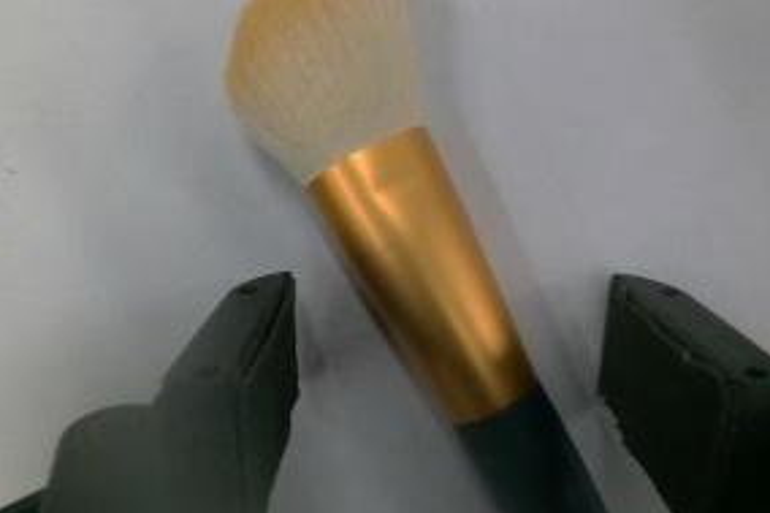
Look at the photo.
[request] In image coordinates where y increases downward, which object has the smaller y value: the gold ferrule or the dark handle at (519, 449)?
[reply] the gold ferrule
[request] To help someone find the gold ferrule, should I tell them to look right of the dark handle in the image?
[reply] no
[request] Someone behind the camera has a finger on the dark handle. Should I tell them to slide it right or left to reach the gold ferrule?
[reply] left
